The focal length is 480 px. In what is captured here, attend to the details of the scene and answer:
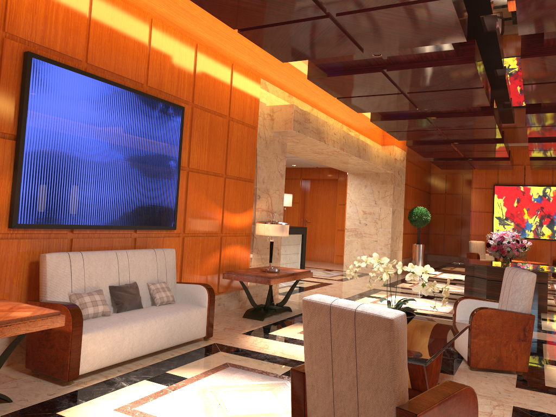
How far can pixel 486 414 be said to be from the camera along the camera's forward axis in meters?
3.50

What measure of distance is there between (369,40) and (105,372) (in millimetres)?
4087

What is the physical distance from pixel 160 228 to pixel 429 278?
29.9ft

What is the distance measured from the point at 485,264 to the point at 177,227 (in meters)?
5.56

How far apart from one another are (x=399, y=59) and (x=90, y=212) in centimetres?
399

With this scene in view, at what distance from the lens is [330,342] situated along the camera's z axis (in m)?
2.27

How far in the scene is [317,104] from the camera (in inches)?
366

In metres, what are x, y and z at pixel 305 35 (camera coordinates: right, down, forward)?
(0.29, -1.63, 5.09)

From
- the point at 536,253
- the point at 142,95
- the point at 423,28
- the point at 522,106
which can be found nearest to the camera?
the point at 423,28

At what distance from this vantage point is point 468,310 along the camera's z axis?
5131 millimetres

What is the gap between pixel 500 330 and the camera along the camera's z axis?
4508 mm

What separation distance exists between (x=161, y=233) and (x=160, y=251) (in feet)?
1.34

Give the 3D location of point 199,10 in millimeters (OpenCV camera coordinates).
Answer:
(-983, -2240, 6031)

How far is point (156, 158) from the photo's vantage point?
5288 mm

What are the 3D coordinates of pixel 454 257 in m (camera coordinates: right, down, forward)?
(6.85, 2.63, 18.65)

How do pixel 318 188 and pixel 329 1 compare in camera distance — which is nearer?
pixel 329 1

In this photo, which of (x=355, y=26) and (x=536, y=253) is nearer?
(x=355, y=26)

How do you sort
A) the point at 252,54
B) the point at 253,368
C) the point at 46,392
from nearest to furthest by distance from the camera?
1. the point at 46,392
2. the point at 253,368
3. the point at 252,54

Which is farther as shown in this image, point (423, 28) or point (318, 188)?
point (318, 188)

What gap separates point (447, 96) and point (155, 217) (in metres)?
4.63

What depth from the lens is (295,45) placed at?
5421 mm

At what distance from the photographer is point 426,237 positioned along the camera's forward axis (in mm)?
18726

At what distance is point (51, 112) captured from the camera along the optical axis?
414 centimetres
